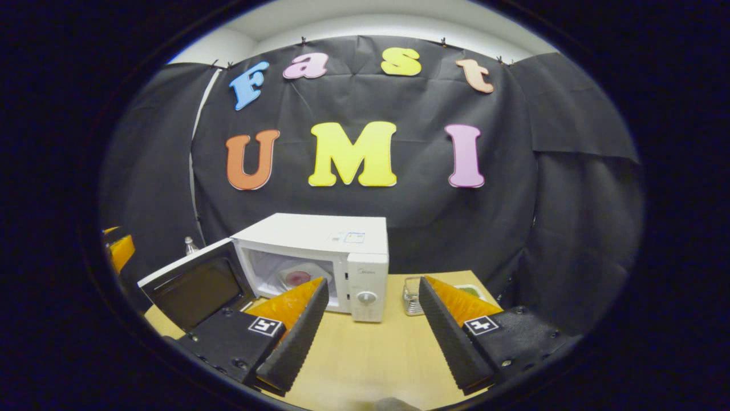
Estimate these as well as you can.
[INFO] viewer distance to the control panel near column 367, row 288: 355 mm
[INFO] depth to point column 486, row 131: 661 mm
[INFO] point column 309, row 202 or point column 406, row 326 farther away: point column 309, row 202
